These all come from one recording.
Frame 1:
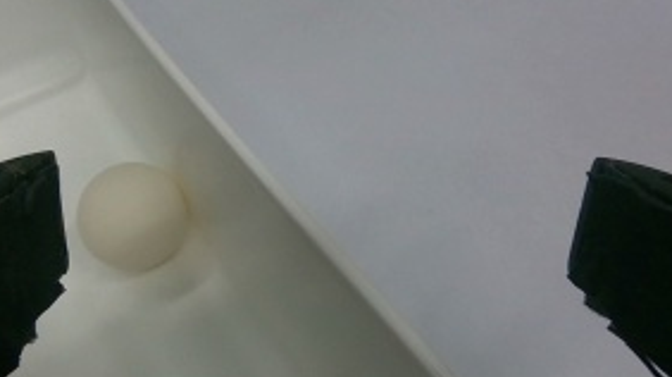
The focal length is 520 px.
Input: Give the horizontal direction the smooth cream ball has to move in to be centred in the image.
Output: Right.
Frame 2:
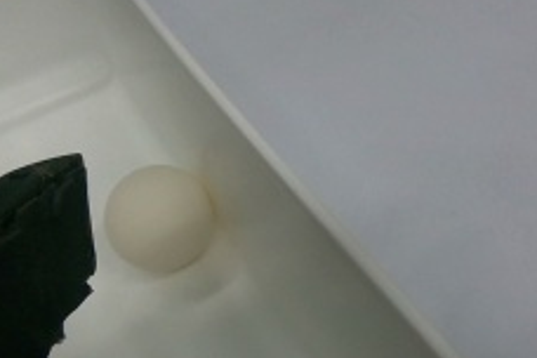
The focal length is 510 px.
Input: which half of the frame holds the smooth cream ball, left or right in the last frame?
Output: Left.
